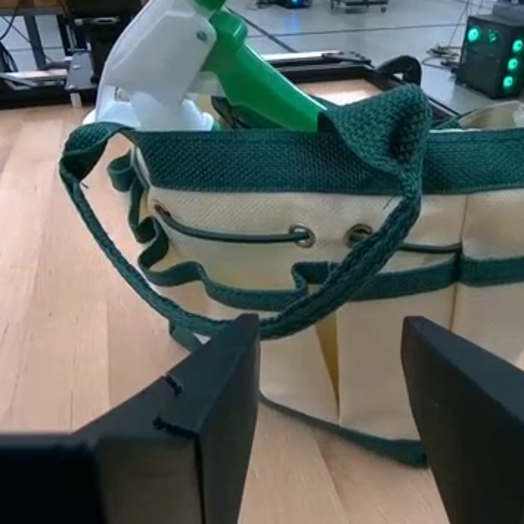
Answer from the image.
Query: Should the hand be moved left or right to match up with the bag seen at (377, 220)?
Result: right
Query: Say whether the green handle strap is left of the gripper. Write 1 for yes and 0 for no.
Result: 0
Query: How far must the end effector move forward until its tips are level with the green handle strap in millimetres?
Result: 40 mm in the pointing direction.
